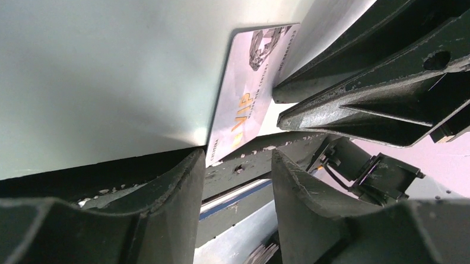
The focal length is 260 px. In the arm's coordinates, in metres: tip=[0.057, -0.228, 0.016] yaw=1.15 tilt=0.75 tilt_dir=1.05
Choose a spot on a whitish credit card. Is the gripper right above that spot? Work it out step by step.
Whitish credit card: pixel (259, 47)
Spot straight below the gripper: (220, 140)
Error right in the picture: about 0.029 m
Error up in the picture: about 0.052 m
Picture right, in the arm's axes = (cos(yaw), sin(yaw)) = (cos(1.15), sin(1.15)) = (0.408, 0.913)
Picture up, in the arm's axes = (-sin(yaw), cos(yaw)) = (-0.913, 0.408)
Move = error right * picture right + error up * picture up = 0.029 * (0.408, 0.913) + 0.052 * (-0.913, 0.408) = (-0.036, 0.048) m
Target = tip + move = (0.057, -0.228) + (-0.036, 0.048) = (0.021, -0.180) m
Distance to move = sqrt((-0.036)^2 + 0.048^2) = 0.060 m
Lined up (within 0.02 m)? 0.060 >= 0.02, so no
